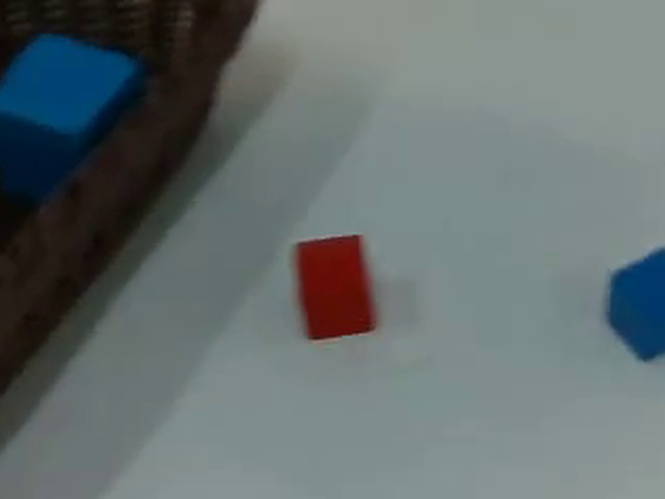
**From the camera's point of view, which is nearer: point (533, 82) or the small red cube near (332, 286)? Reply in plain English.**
The small red cube near (332, 286) is nearer.

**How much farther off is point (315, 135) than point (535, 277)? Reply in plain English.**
Point (315, 135) sits 84 mm further back.

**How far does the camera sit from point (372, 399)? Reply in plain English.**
499 mm, roughly.

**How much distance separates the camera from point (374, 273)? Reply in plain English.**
549 mm from the camera.

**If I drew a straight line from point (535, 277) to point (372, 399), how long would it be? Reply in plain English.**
Estimated: 92 mm.

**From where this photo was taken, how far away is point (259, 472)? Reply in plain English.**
I'd estimate 481 mm.

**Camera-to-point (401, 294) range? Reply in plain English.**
I'd say 538 mm.

